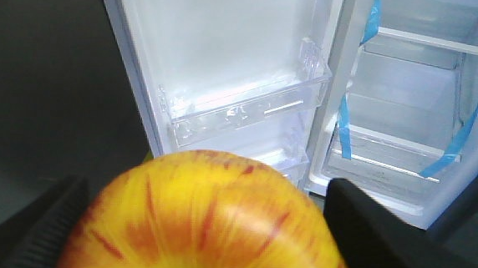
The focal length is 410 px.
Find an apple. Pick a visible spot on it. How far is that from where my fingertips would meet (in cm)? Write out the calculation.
Where the fingertips would meet: pixel (211, 204), depth ≈ 12.0 cm
Apple: pixel (198, 233), depth ≈ 8.5 cm
Ahead = object depth - fingertip depth = 8.5 - 12.0 = -3.5 cm
Right of the fingertips ≈ -0.3 cm
Down from the fingertips ≈ -0.3 cm
Total distance = sqrt(ahead^2 + right^2 + down^2) = sqrt((-3.5)^2 + (-0.3)^2 + (-0.3)^2) = 3.5 cm
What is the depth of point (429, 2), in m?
1.13
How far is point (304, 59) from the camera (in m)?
0.70
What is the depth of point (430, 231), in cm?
111.3
